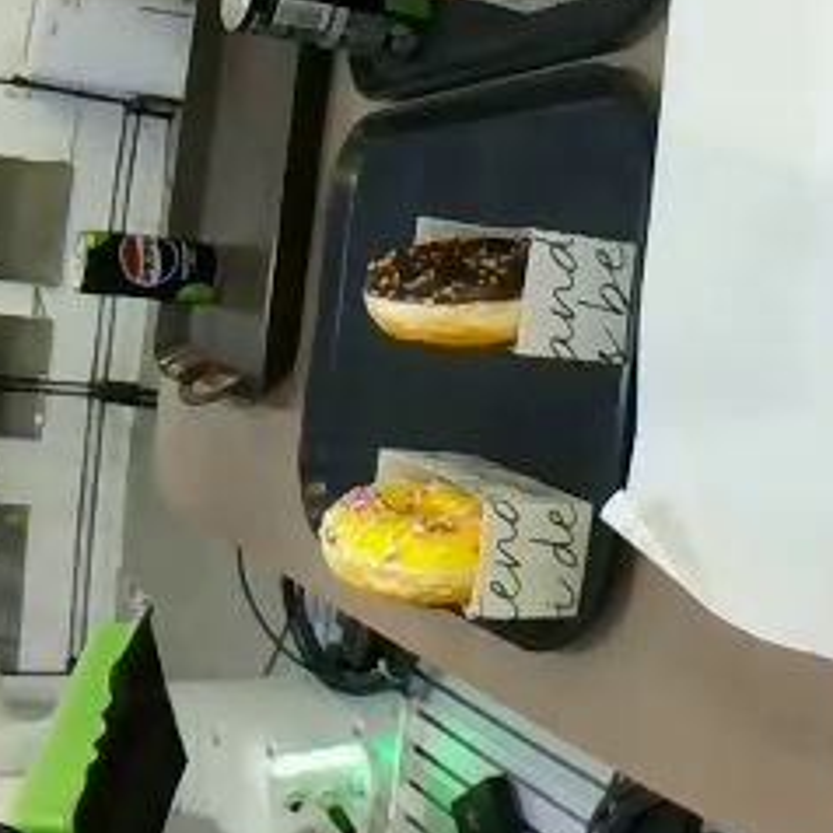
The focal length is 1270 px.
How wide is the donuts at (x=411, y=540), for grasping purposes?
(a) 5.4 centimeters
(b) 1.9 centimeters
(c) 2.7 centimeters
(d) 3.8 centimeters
a
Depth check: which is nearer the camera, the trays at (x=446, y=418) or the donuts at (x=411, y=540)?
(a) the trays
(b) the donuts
b
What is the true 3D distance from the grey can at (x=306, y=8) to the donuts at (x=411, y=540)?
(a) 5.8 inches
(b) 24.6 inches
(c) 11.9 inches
c
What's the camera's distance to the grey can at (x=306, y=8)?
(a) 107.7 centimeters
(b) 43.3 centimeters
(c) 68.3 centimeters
c
